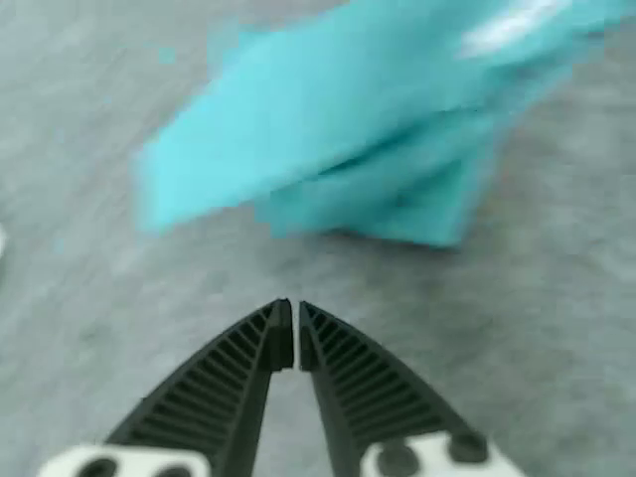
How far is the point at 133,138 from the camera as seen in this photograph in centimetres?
25.3

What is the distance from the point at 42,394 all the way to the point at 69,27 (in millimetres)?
211

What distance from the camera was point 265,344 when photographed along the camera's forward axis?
114mm

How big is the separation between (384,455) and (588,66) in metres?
0.233

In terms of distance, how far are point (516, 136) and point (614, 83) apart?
0.055 metres

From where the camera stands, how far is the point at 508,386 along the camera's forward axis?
211 millimetres

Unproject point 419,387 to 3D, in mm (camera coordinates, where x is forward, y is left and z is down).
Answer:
(93, -21, 30)

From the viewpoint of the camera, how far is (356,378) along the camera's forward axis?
9.9 cm

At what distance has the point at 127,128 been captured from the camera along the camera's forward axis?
25.4 cm

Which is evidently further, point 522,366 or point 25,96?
point 25,96

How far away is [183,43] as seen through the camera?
257 millimetres

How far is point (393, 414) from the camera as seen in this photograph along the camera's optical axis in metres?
0.086

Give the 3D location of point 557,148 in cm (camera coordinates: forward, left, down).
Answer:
(22.3, -11.9, -4.5)

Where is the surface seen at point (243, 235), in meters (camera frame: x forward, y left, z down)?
(0.237, 0.039, -0.003)

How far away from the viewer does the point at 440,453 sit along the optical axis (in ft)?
0.243

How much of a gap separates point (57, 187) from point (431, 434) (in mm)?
251

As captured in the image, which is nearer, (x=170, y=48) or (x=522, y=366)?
(x=522, y=366)

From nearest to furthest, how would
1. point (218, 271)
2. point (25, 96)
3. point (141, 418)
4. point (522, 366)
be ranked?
point (141, 418)
point (522, 366)
point (218, 271)
point (25, 96)

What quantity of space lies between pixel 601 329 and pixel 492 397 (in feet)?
0.196

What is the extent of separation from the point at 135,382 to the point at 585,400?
0.219 meters

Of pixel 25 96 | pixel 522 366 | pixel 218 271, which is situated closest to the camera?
pixel 522 366

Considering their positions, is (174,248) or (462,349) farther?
(174,248)

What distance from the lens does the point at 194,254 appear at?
9.42 inches
